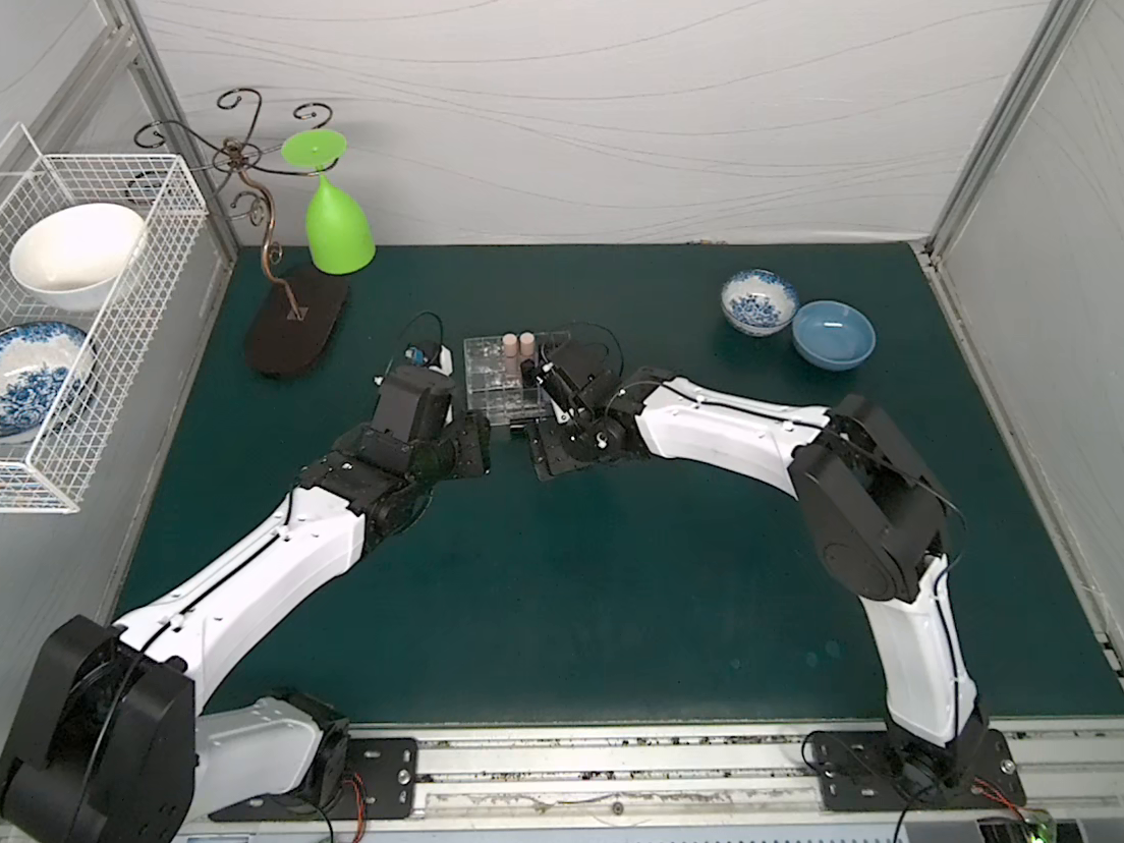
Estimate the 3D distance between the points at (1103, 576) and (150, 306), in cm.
114.1
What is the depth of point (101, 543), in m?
0.91
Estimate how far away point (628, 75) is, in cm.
104.1
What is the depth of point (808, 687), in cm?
82.6
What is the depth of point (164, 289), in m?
0.74
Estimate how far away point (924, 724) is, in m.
0.64
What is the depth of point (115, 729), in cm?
40.4
